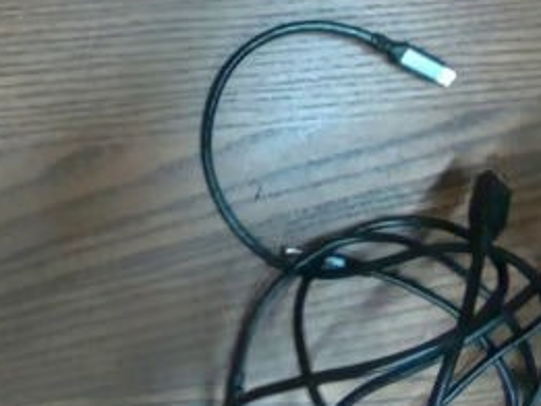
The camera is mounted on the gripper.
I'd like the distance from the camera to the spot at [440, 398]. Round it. 12 inches.
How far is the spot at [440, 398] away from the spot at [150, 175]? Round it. 7 inches.
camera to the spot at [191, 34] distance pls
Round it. 12 inches.
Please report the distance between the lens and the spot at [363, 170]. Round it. 13 inches.
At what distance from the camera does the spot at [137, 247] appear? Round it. 12 inches.
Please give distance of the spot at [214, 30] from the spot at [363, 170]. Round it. 4 inches.
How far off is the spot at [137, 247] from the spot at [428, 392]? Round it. 6 inches.
